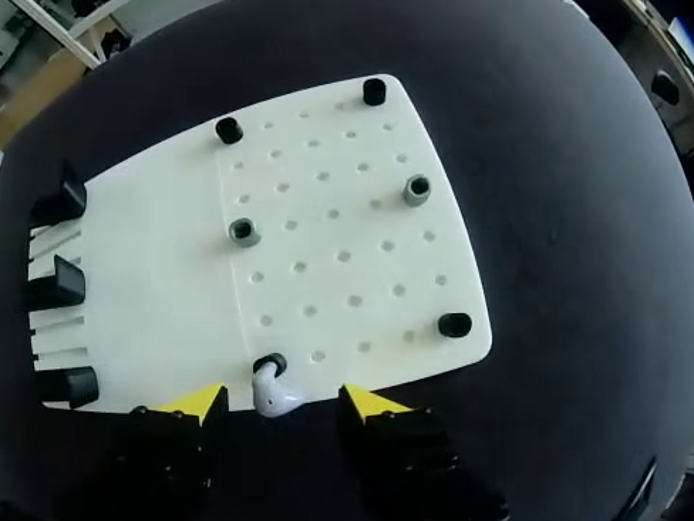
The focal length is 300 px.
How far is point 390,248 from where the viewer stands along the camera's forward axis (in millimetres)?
132

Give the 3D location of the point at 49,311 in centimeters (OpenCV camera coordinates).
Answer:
(-20.4, 3.2, 13.0)

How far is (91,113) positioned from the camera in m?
0.171

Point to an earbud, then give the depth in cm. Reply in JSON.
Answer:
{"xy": [275, 397], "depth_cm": 9.3}

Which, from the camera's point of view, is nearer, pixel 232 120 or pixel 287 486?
pixel 287 486

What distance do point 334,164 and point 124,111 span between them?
0.179 m

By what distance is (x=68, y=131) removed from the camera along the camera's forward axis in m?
0.169

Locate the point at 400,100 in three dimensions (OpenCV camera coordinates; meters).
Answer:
(0.033, -0.088, 0.149)

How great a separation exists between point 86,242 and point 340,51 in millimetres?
208

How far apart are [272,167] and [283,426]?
125 millimetres

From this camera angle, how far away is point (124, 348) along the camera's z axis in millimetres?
125

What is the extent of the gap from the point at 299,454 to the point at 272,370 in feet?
0.166

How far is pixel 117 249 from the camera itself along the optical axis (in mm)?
136

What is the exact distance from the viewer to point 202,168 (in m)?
0.144

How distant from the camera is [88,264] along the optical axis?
0.135 metres

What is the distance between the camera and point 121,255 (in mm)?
135

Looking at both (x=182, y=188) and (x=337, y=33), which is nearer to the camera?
(x=182, y=188)

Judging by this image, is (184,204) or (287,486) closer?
(287,486)
